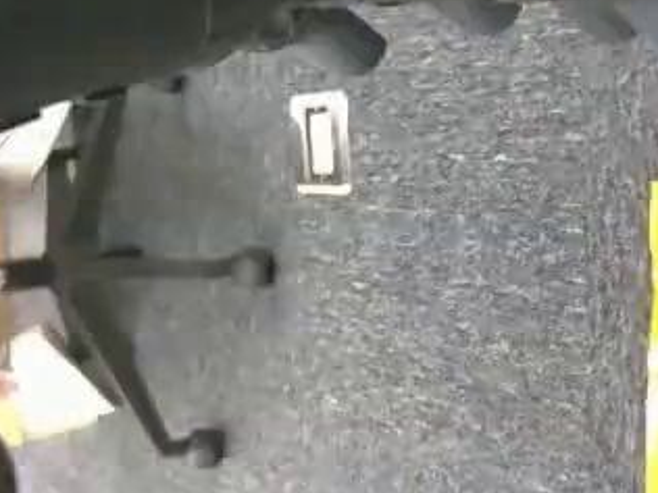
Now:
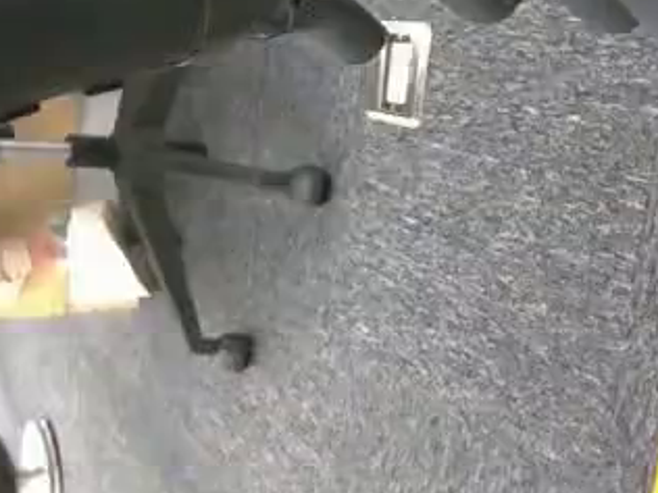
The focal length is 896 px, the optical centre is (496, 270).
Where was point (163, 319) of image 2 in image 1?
[127, 429]
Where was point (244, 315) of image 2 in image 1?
[209, 409]
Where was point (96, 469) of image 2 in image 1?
out of view
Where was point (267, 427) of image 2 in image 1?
out of view
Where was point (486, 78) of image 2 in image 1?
[408, 133]
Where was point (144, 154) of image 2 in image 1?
[80, 266]
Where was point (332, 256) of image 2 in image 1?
[287, 335]
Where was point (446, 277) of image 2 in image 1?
[404, 334]
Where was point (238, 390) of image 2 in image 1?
[216, 485]
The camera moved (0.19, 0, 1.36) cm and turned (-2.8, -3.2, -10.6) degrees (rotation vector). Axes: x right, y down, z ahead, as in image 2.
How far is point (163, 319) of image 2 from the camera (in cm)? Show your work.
In image 1: (127, 429)
Lens distortion: small
Corrected for the turn = (127, 429) rotated by (2.8, 3.2, 10.6) degrees = (168, 318)
Disparity in x = 168 - 163 = 5 px, too small to triangulate
Estimated depth ~ 178.8 cm
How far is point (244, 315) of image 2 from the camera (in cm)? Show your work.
In image 1: (209, 409)
Lens distortion: small
Corrected for the turn = (209, 409) rotated by (2.8, 3.2, 10.6) degrees = (248, 313)
Disparity in x = 248 - 244 = 4 px, too small to triangulate
Estimated depth ~ 149.4 cm
